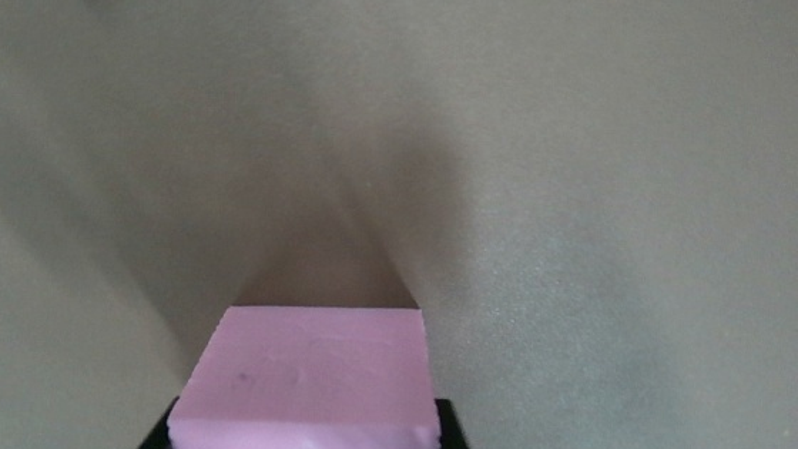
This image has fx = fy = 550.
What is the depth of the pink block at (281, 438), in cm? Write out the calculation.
Physical span ≈ 6.0 cm
Opposite edges: (171, 438), (438, 438)
Span in pixels = 438 - 171 = 267 px
Distance from the camera = focal length * physical span / span in pixels = 550 * 6.0 / 267 = 12.4 cm
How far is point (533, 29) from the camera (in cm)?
14.9
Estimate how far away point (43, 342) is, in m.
0.189
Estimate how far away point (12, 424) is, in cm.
20.1
